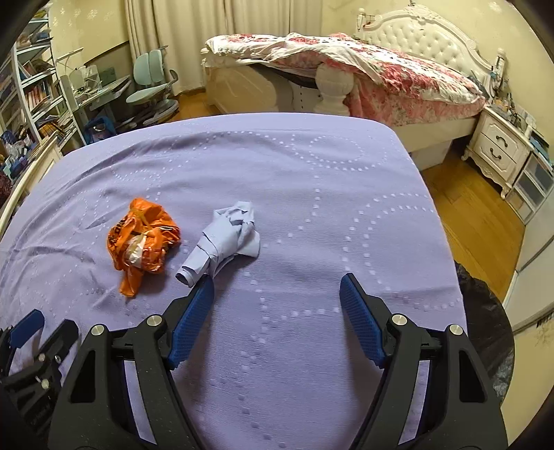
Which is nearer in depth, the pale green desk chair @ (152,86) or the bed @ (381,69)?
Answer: bed
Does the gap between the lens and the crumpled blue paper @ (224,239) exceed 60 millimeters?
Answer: yes
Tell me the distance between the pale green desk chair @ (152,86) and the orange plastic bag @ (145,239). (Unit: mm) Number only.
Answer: 2411
